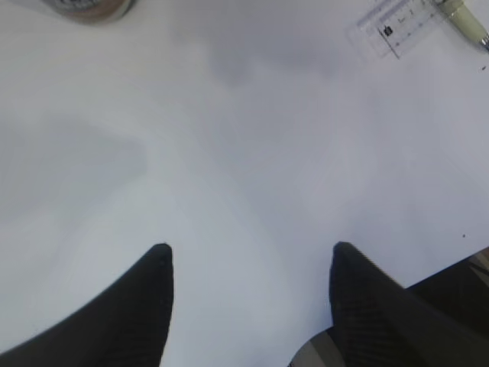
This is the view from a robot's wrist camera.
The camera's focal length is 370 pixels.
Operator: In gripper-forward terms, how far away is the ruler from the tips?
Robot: 17.8cm
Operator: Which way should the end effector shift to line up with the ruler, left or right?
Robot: Right
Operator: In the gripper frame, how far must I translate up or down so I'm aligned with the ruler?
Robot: Up 7.3cm
